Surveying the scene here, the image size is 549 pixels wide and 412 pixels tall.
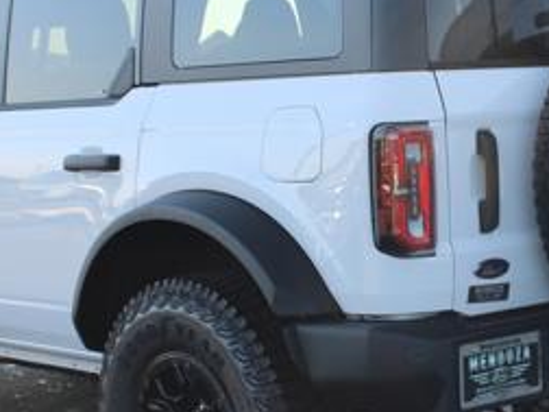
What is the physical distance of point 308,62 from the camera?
4123 millimetres

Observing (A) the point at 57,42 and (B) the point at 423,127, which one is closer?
(B) the point at 423,127

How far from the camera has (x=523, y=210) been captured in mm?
4184

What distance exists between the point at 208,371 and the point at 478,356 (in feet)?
2.55

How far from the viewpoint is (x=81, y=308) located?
474 cm

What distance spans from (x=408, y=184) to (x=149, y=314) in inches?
36.1

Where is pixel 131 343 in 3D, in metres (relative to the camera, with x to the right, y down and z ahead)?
(-0.43, 0.41, 4.37)

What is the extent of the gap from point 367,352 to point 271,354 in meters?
0.37

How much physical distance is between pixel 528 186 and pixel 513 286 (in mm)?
292

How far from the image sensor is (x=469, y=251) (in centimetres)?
404

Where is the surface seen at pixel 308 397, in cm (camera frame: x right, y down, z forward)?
(10, 54, 410)

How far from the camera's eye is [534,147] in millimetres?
4170

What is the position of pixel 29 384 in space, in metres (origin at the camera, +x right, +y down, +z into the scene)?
(-1.24, 0.90, 7.33)

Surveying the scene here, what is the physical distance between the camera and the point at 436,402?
393cm

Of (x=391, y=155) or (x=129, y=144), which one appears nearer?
(x=391, y=155)

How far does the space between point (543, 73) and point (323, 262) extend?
880 millimetres

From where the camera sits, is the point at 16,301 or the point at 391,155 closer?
the point at 391,155

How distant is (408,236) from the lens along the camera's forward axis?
3.92 metres

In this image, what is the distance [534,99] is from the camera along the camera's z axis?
4195mm

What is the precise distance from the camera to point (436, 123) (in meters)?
3.96

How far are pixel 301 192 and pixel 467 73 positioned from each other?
0.57 m
